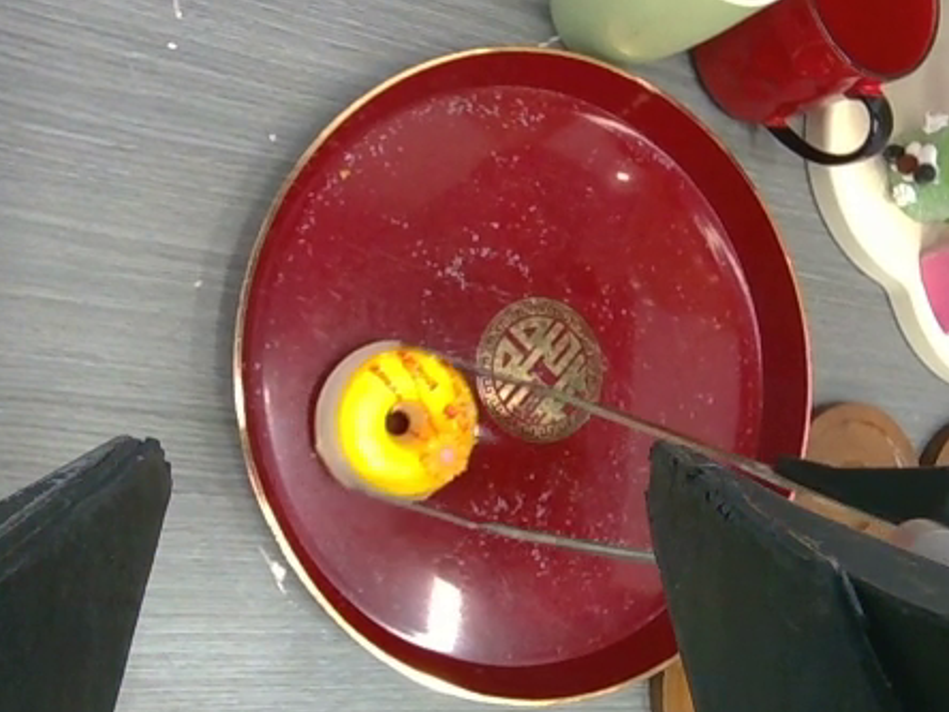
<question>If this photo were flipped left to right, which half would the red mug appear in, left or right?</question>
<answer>left</answer>
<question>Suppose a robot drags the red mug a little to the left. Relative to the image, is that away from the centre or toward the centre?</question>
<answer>toward the centre</answer>
